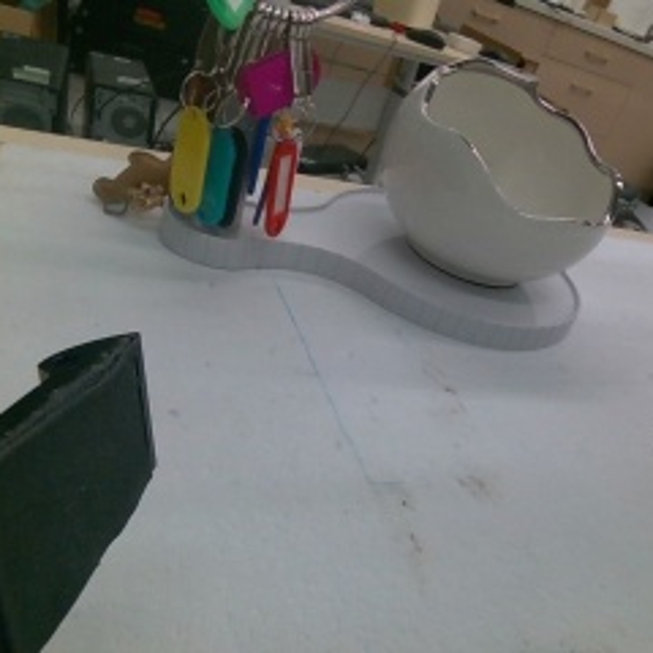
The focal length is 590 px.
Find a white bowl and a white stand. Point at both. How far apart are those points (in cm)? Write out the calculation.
White bowl: at (480, 224), depth ≈ 29.6 cm
White stand: at (341, 243), depth ≈ 32.7 cm
Offset across the image ≈ 7.1 cm
Depth offset = 32.7 - 29.6 = 3.1 cm
Distance = √(offset across the image² + depth offset²) = √(7.1² + 3.1²) = 7.7 cm
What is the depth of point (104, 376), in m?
0.076
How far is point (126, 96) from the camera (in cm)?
146.3
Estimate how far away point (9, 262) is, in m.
0.247
